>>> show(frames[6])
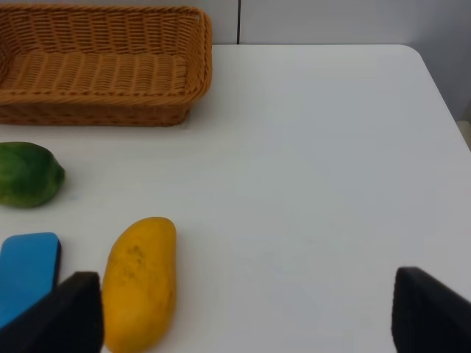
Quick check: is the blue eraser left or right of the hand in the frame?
left

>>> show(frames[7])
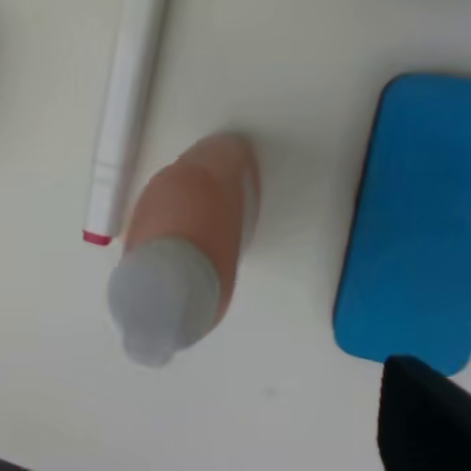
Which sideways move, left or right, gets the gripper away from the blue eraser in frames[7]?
left

